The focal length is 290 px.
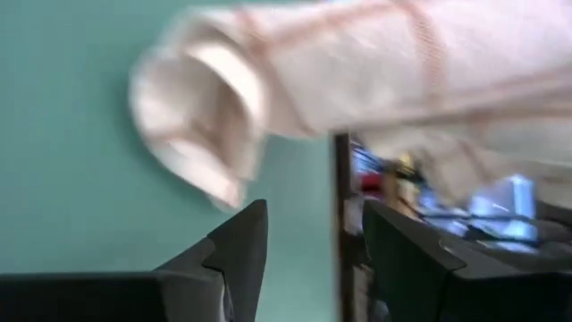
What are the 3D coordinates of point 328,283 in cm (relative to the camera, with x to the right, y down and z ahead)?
(5.8, 17.3, 41.8)

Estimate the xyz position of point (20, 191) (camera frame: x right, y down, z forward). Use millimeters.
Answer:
(-93, 10, 100)

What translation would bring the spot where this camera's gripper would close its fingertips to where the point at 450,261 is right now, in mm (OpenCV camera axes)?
(25, 2, -48)

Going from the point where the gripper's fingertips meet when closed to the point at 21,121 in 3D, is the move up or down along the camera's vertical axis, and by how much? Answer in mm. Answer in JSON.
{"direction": "up", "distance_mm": 34}

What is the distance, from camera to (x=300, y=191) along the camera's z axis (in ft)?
1.125

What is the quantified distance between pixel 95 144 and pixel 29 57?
0.038 m

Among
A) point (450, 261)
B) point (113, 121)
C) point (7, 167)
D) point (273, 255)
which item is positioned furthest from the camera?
point (273, 255)

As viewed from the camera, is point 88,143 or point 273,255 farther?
point 273,255

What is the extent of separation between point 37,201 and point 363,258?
463mm

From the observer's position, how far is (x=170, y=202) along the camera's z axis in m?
0.161

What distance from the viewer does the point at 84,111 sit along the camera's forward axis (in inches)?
4.80

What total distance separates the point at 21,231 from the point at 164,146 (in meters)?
0.067

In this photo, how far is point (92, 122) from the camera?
12.5 centimetres

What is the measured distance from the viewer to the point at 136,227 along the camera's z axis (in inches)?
5.54

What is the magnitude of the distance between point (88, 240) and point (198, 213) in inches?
2.67

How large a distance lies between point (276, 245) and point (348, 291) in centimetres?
27.7

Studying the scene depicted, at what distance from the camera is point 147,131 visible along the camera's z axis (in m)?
0.144

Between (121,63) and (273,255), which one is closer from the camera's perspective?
(121,63)

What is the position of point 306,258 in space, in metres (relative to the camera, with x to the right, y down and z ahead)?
(0.021, 0.112, 0.345)

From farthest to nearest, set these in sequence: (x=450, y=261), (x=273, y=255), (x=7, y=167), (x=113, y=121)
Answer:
1. (x=273, y=255)
2. (x=113, y=121)
3. (x=7, y=167)
4. (x=450, y=261)

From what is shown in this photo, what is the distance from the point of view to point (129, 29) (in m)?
0.144

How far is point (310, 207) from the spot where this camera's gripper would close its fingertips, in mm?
265

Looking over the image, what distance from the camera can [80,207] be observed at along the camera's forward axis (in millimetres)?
118

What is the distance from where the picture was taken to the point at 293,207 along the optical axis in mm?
321

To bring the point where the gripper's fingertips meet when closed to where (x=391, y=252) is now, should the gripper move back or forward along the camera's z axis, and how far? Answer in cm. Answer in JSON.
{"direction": "back", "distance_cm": 2.8}
